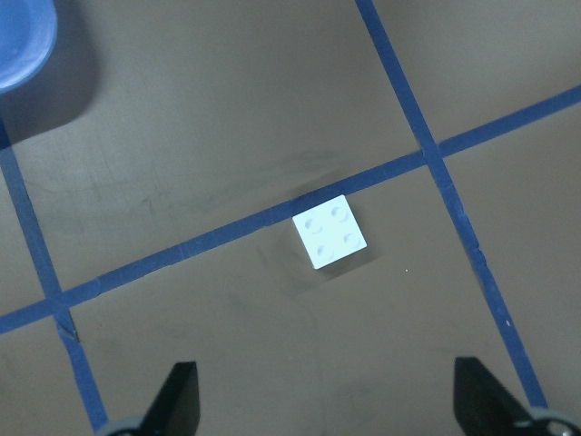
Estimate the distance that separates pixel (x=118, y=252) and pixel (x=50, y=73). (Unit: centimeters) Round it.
12 cm or so.
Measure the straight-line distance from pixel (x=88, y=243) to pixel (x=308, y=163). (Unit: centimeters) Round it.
Close to 14 cm.
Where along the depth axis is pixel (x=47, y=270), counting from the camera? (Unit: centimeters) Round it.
I'd estimate 25 cm.
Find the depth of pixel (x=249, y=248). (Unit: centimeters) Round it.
25 cm or so.
